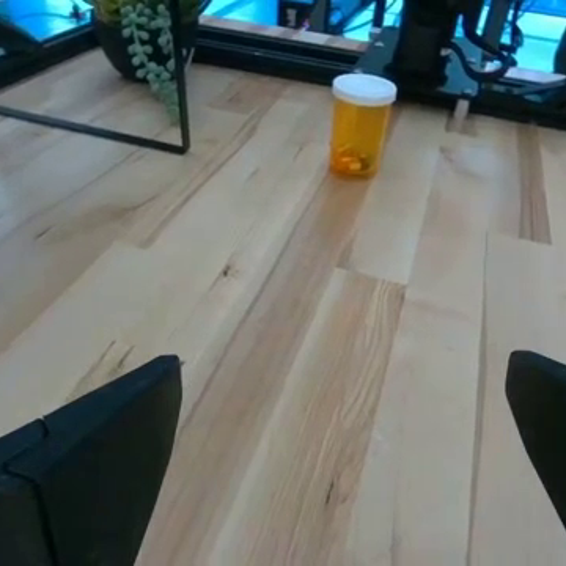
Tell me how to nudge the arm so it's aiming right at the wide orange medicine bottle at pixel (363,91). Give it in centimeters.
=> 3.5 centimeters to the right, 6.3 centimeters up
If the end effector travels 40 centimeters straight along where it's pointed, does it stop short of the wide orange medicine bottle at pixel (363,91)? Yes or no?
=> no
